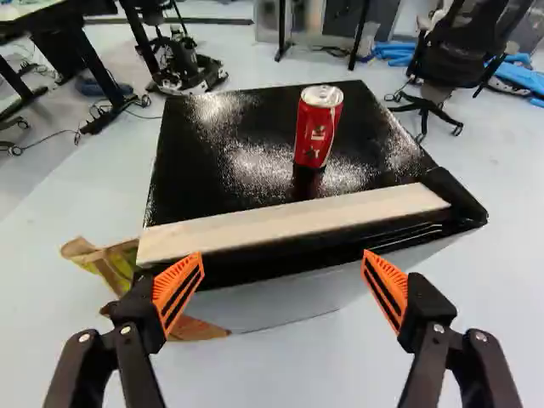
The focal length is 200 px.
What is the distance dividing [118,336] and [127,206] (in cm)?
144.6

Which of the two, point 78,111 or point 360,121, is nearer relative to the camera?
point 360,121

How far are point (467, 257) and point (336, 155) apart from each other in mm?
1235

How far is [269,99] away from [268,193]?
10.60 inches

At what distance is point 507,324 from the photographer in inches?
36.04

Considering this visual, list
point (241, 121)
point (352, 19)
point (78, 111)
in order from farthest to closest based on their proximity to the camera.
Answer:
point (352, 19), point (78, 111), point (241, 121)

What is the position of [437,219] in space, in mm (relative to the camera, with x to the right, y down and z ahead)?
(225, 10, 291)

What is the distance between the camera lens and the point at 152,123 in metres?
1.715

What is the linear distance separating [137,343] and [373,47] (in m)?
3.357

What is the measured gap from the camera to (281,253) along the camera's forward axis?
0.876 feet

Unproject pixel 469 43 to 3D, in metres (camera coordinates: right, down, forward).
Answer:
(1.190, -1.068, 1.222)

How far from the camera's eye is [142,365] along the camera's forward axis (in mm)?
89

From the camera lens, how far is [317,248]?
0.273 metres

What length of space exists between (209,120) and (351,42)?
9.834 feet

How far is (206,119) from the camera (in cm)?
41.1

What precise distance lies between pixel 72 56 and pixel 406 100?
3.665m

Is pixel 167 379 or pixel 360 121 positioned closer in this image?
pixel 360 121

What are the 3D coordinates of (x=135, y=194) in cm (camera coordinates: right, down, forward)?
(-93.5, -12.2, 130.4)

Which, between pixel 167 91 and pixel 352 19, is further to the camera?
pixel 352 19

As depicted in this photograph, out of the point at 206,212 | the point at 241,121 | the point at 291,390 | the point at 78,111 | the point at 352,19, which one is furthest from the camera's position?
the point at 352,19

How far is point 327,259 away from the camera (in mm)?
276

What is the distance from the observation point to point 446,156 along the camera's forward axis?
1556 millimetres

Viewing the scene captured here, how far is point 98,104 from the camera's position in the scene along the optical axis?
186.8cm
